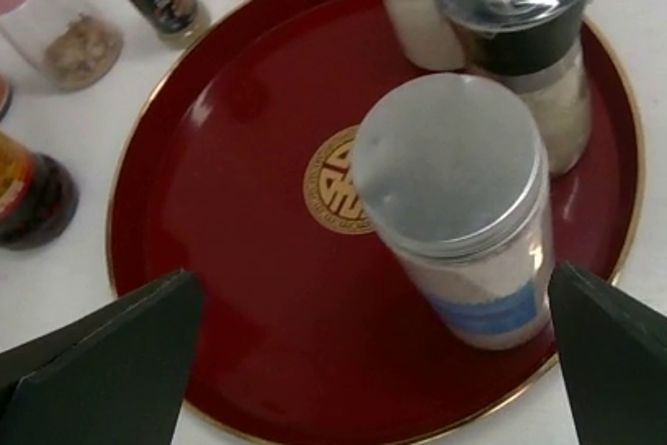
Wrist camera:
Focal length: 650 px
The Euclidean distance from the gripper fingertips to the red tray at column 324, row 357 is 7.6 in.
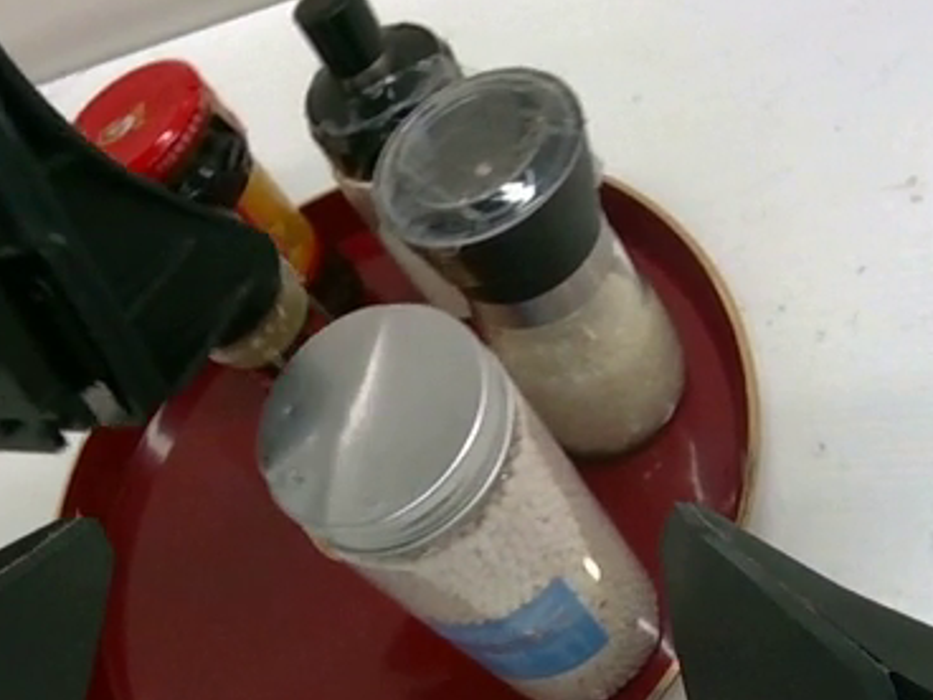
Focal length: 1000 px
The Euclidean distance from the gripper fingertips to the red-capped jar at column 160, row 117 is 9.9 in.
